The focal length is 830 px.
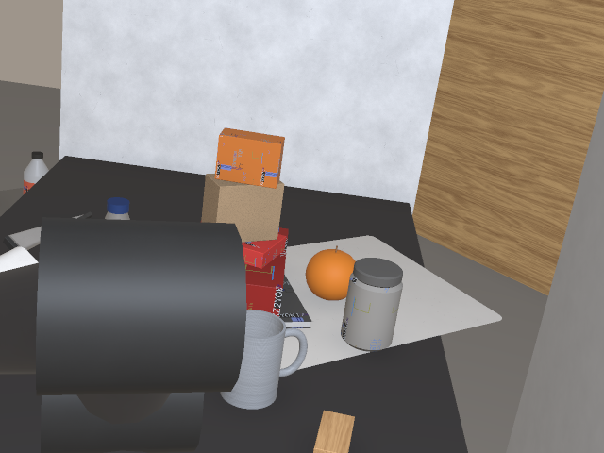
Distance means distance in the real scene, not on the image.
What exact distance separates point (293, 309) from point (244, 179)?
0.198 m

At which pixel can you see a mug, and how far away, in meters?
(263, 360), 0.953 meters

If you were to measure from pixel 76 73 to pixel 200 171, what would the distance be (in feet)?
1.028

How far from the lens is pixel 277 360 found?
969 millimetres

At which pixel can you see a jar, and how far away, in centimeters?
(372, 304), 110.1 centimeters

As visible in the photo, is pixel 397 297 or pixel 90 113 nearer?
pixel 397 297

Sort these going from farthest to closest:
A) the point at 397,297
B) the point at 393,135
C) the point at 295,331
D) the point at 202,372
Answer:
1. the point at 393,135
2. the point at 397,297
3. the point at 295,331
4. the point at 202,372

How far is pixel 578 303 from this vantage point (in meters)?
1.631

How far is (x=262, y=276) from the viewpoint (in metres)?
1.160

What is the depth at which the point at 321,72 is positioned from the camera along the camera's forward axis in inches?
64.55

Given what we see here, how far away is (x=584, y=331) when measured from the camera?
1.575 metres

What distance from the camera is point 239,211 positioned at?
1.178m

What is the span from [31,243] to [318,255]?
1.382 feet

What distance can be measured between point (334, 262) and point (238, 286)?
741 millimetres

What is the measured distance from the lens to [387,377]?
1.082m

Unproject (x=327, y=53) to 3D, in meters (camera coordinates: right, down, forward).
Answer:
(0.051, -0.338, 1.625)

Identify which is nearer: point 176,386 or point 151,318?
point 151,318

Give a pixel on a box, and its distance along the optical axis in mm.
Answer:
[249,158], 1156 mm

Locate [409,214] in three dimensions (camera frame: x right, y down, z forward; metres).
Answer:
(0.214, -0.024, 1.666)

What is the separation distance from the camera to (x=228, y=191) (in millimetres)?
1157
